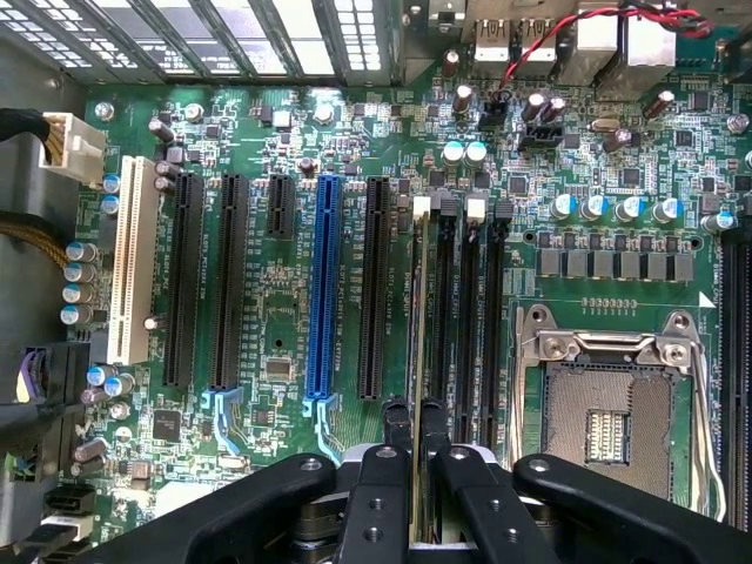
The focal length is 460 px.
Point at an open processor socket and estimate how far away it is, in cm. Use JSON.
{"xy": [604, 411], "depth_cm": 18.2}
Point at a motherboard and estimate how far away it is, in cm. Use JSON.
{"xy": [269, 353], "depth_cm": 19.6}
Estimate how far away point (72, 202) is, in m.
0.204
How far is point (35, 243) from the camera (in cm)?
18.8
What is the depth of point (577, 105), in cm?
19.2
